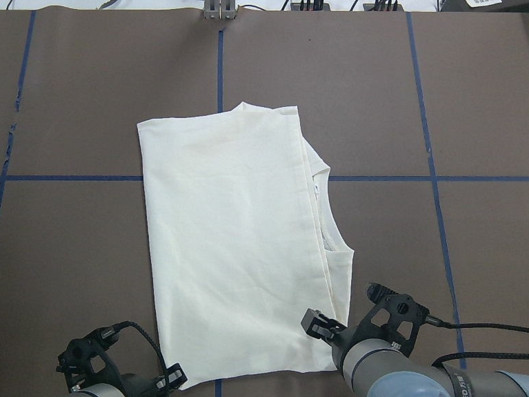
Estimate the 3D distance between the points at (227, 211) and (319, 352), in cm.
29.0
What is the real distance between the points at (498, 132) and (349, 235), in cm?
37.7
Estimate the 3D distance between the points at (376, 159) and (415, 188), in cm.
8.9
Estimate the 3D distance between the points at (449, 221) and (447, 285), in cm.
12.0
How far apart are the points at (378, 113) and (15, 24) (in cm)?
77.9
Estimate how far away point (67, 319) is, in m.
0.80
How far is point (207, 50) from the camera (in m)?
1.00
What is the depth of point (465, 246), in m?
0.85
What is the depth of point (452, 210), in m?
0.88
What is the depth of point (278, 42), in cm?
101.7
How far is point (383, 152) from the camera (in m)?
0.93
